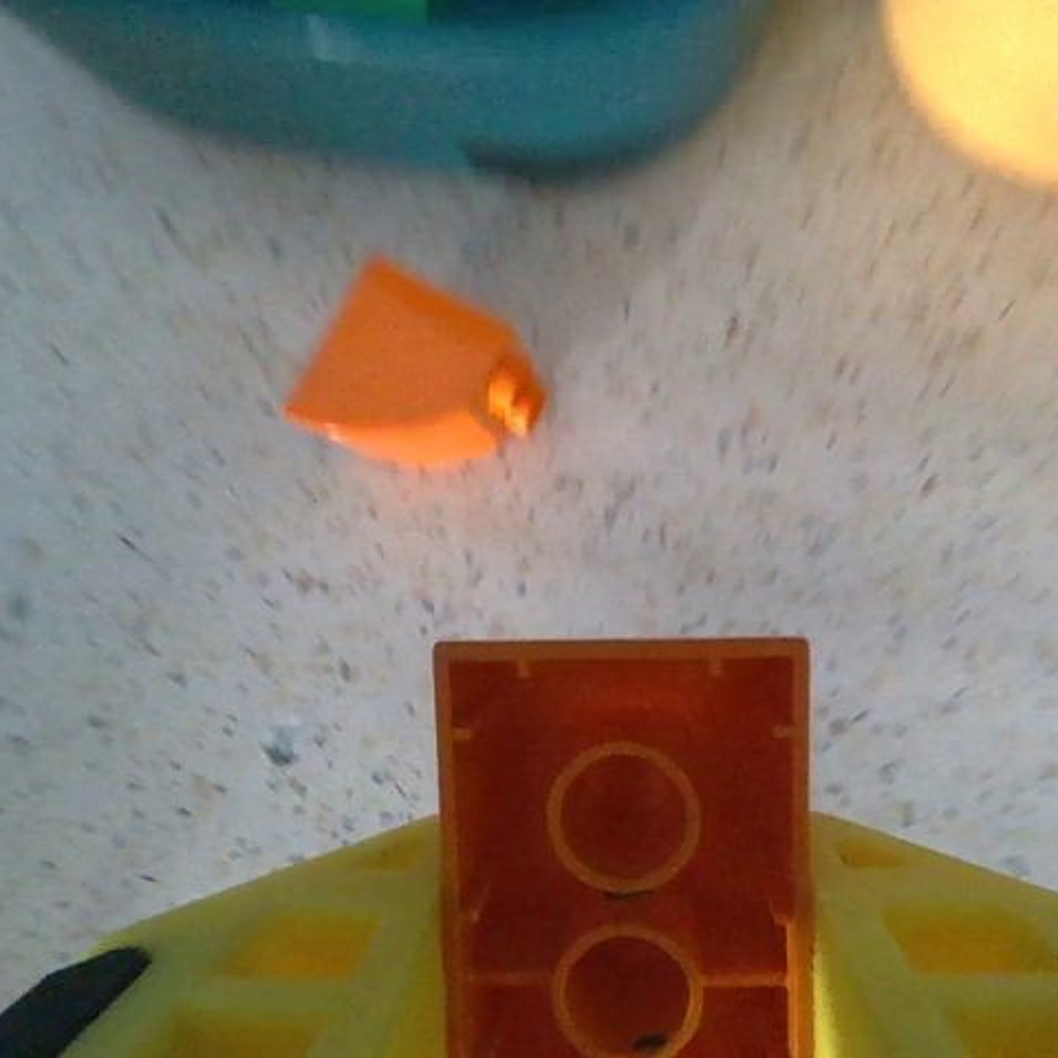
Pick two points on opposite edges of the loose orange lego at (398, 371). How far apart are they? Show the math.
True size ~ 4.1 cm
Edges: (326, 334), (519, 435)
Size in the image = sqrt((519 - 326)**2 + (435 - 334)**2) = 218 px
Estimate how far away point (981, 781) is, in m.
0.163
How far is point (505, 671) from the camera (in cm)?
7.8
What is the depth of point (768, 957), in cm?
7.5
